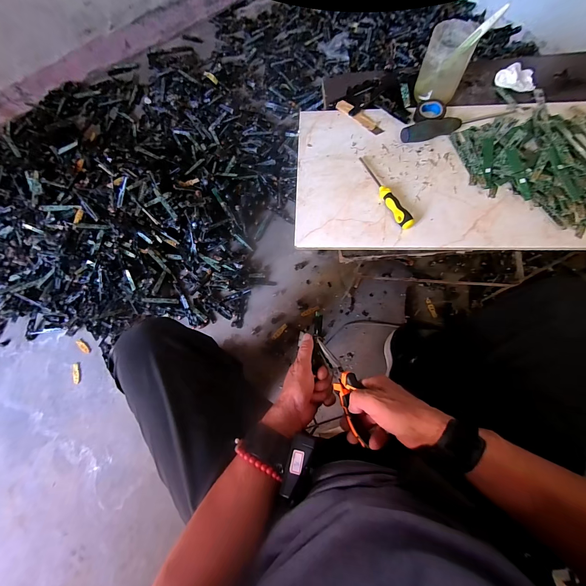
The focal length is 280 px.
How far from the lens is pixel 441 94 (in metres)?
0.506

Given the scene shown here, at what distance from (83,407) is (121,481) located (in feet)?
0.785

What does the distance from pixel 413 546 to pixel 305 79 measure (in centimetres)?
136.1

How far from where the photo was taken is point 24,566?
27.32 inches

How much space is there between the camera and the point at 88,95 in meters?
1.122

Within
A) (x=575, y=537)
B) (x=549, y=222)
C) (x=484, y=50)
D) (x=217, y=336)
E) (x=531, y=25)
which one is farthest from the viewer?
(x=484, y=50)

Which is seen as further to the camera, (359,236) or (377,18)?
(377,18)

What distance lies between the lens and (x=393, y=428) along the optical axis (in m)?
0.311

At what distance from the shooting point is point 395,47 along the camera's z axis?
3.533ft

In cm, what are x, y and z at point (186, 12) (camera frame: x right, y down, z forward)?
(-44.4, -117.0, 117.6)

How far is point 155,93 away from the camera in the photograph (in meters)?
1.137

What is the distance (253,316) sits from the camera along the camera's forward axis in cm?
87.8

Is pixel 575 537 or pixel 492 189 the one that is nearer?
pixel 575 537

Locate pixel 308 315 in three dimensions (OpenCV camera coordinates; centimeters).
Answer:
(4.9, 6.9, 87.4)

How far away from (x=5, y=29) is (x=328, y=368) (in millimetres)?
1465

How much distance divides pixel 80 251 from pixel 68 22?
0.866 metres

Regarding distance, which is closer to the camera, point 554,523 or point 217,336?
point 554,523

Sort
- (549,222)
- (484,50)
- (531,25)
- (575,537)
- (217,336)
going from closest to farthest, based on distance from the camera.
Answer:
(575,537) → (549,222) → (217,336) → (531,25) → (484,50)

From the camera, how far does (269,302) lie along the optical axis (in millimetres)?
889

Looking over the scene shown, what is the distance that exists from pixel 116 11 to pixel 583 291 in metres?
1.611

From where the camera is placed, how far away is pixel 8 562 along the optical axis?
27.68 inches

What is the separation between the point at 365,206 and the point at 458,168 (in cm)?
17.3

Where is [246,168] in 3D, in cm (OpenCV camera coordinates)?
(-16.5, -43.9, 99.1)
